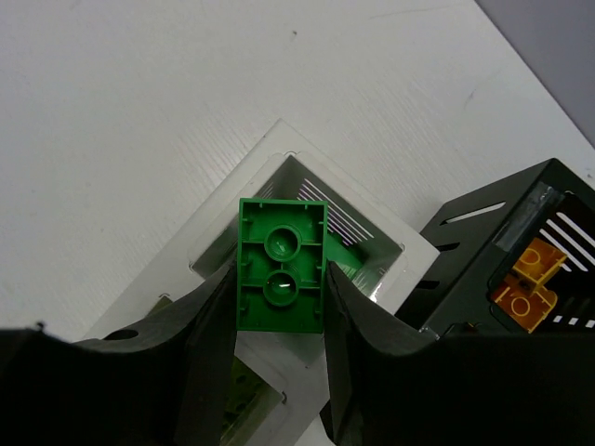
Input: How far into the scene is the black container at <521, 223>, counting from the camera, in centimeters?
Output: ~18.9 cm
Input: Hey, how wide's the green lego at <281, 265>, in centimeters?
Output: ~3.3 cm
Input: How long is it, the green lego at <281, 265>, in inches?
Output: ~2.0 in
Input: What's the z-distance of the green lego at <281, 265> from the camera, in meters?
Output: ~0.139 m
